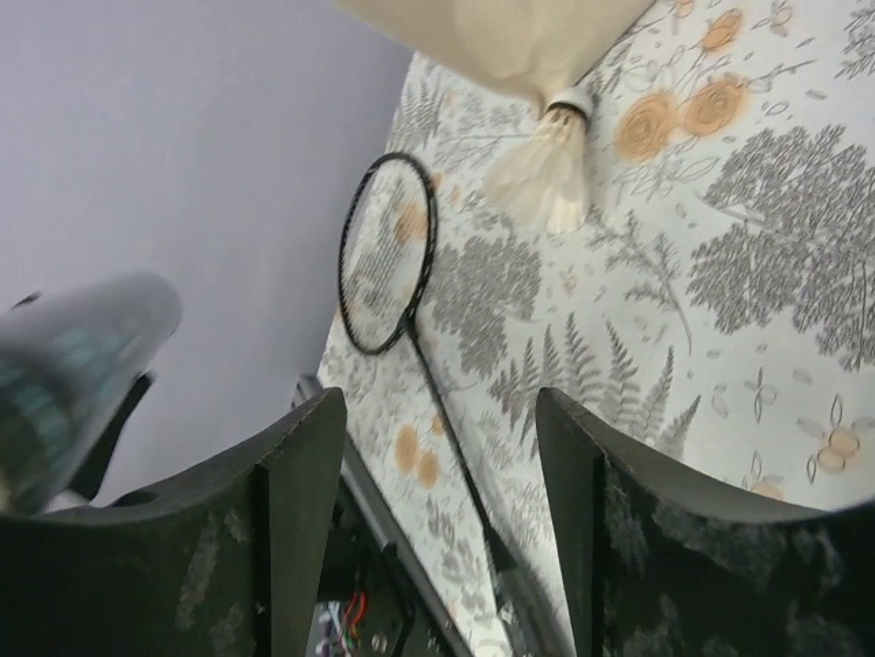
Which side of the tote do I put my fingers on to slide it farther from the gripper, left or right, in the camera view?
Left.
If the gripper ignored the item closer to the image's bottom edge, which of the white shuttlecock or the tote would it pick?
The tote.
